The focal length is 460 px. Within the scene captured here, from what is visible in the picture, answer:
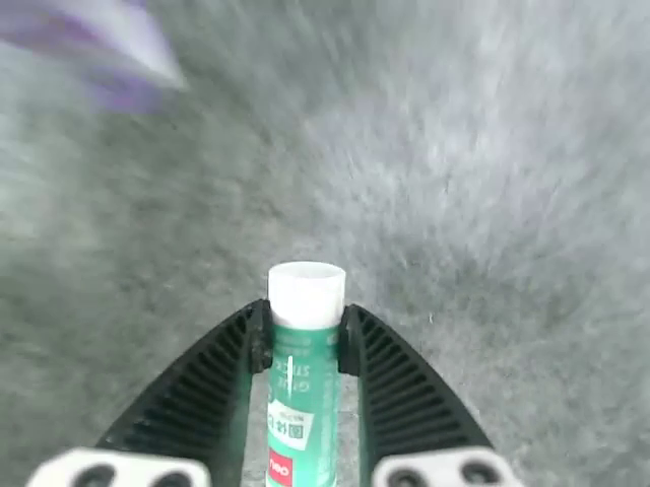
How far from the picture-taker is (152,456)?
0.076 meters

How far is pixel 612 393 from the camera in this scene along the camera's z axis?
193 millimetres

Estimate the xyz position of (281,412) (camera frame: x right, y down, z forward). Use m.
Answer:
(-0.015, 0.046, 0.126)

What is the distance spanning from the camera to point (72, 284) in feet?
0.616

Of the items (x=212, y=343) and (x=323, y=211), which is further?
(x=323, y=211)

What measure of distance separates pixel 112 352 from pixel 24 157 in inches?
3.39

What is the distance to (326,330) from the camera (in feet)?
0.400

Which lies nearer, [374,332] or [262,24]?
[374,332]

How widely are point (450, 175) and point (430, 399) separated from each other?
0.114 metres

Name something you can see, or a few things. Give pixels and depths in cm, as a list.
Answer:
- glue stick (305, 293): 11.9 cm
- pouch (112, 50): 18.0 cm

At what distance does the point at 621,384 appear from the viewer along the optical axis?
193 mm

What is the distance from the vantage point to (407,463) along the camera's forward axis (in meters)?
0.074

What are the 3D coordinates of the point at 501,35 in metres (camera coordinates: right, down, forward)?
(0.066, -0.083, 0.182)

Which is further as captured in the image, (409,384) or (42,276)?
(42,276)

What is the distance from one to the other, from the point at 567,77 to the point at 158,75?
0.533 feet

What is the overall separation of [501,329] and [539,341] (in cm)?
1.7

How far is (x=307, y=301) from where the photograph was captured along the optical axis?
119mm

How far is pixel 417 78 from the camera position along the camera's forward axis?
183 millimetres
